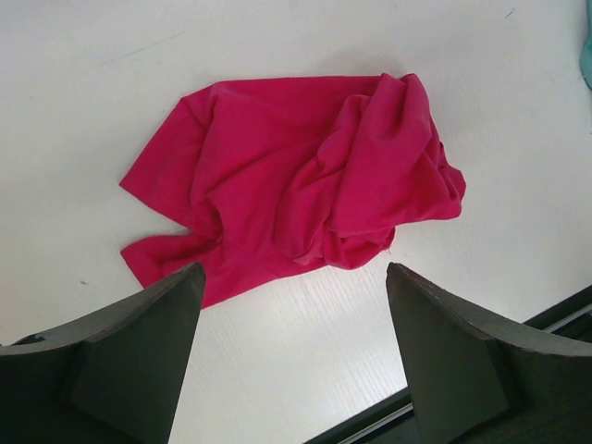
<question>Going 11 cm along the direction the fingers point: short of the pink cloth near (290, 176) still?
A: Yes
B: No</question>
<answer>A</answer>
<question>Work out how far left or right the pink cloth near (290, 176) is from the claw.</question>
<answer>left by 0.5 cm</answer>
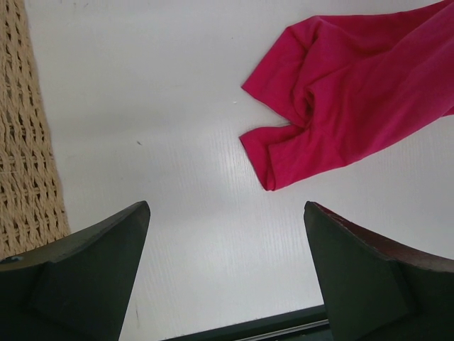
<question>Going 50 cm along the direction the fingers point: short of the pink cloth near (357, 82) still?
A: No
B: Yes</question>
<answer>A</answer>
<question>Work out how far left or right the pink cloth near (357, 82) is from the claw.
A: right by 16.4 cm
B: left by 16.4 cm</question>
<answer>A</answer>
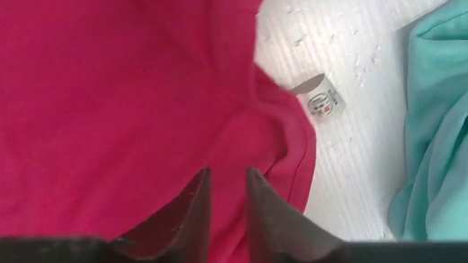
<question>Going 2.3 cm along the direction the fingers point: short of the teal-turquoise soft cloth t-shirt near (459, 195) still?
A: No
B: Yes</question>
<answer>A</answer>
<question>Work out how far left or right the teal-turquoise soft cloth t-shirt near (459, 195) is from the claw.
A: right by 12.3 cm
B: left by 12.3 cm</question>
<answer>A</answer>
